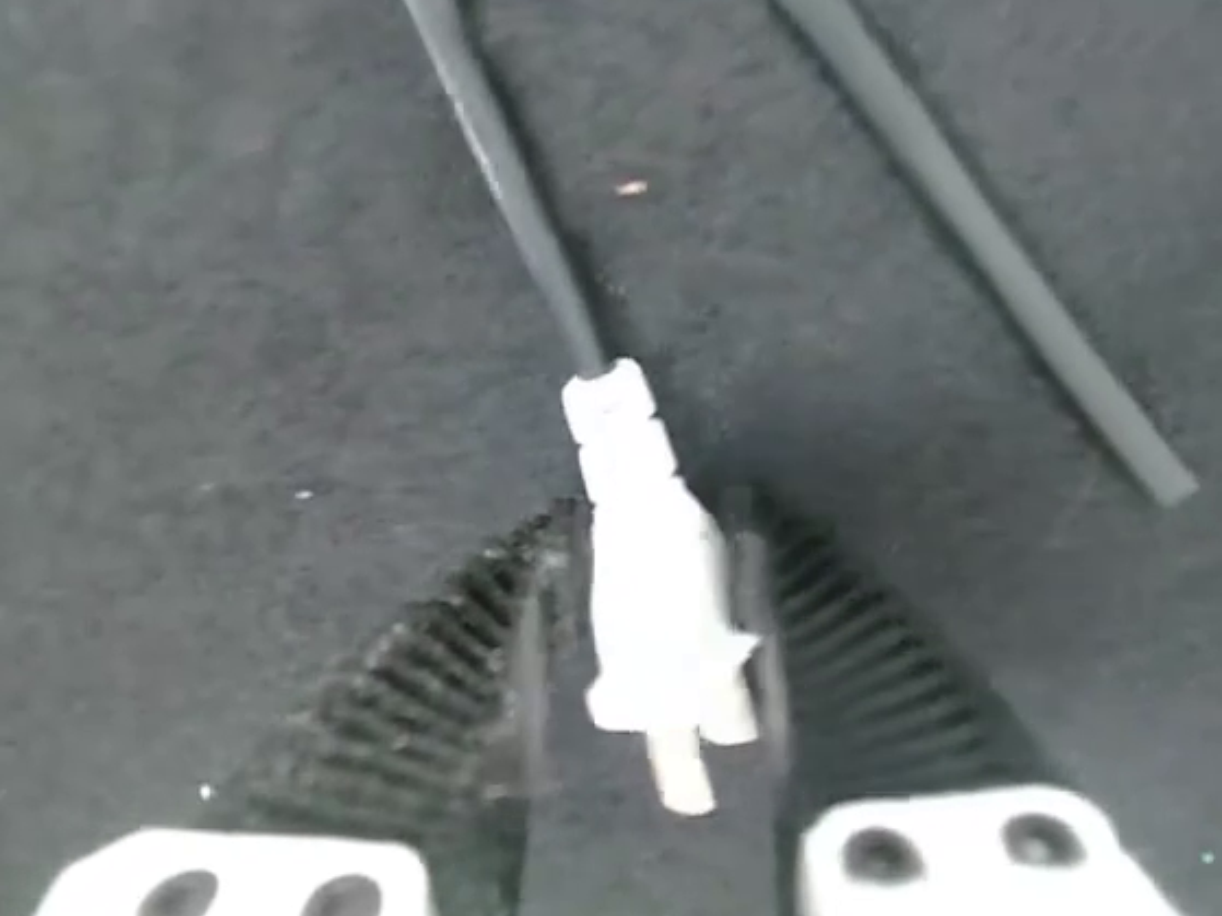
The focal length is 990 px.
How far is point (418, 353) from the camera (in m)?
0.110
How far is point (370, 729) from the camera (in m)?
0.089
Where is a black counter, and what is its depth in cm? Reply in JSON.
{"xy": [200, 320], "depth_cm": 10.9}
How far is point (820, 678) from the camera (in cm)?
9.4
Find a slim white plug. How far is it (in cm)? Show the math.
Position in the image: (650, 619)
Edge pixels: (650, 390), (684, 814)
Span in pixels = sqrt((684 - 650)^2 + (814 - 390)^2) = 425 px
True span: about 5.0 cm
Depth = focal length * true span / span in pixels = 990 * 5.0 / 425 = 11.6 cm
